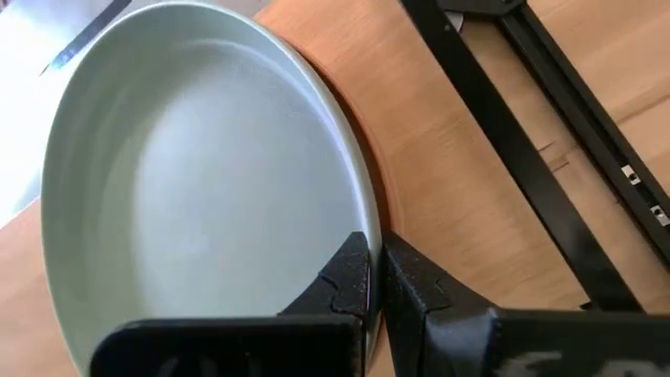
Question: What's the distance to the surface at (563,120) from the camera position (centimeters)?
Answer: ~27 centimeters.

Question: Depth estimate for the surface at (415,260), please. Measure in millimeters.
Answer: ~82 millimeters.

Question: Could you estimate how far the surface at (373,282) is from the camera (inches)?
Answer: ~4 inches.

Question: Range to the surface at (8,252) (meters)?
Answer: ~0.25 meters.

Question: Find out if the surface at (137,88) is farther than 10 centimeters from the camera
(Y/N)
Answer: Y.

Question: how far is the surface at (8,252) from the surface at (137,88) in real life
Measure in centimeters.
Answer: ~19 centimeters.

